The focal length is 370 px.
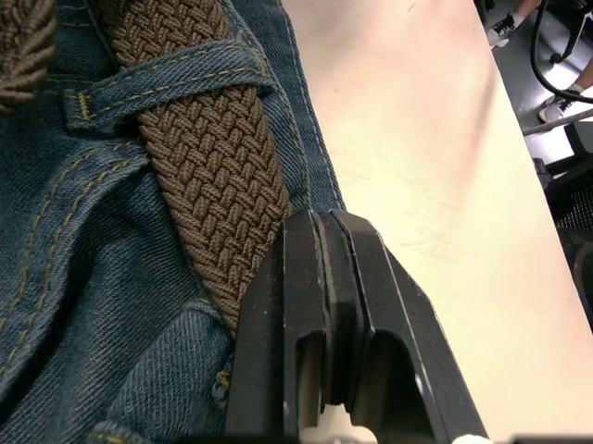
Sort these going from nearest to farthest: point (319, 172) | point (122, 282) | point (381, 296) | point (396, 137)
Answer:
1. point (381, 296)
2. point (122, 282)
3. point (319, 172)
4. point (396, 137)

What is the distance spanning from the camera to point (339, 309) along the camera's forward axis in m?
0.061

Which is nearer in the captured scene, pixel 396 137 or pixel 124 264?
pixel 124 264

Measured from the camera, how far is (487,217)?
15.0 cm

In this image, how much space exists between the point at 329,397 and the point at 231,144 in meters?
0.062

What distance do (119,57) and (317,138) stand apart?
0.064 metres

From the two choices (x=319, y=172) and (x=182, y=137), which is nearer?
(x=182, y=137)

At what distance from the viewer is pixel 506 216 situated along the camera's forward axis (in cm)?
15.5

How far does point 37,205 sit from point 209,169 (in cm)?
3.9

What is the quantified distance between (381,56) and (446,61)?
43 millimetres

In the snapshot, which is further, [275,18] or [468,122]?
[468,122]

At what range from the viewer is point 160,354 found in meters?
0.078

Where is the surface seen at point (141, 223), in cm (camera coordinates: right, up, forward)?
(-3.7, -0.1, 8.7)

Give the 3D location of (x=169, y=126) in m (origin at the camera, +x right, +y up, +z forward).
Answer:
(-0.032, 0.024, 0.092)

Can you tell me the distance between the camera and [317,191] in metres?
0.114

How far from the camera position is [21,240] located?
0.258 feet

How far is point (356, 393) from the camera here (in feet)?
0.213

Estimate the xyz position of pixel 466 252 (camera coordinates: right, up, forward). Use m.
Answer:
(0.065, -0.012, 0.137)

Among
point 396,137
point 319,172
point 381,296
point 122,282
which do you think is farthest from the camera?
point 396,137

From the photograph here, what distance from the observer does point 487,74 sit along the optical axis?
0.644 feet

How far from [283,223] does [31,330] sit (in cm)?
5.6

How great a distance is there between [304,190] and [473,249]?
0.077 metres

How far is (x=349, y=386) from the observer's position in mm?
65
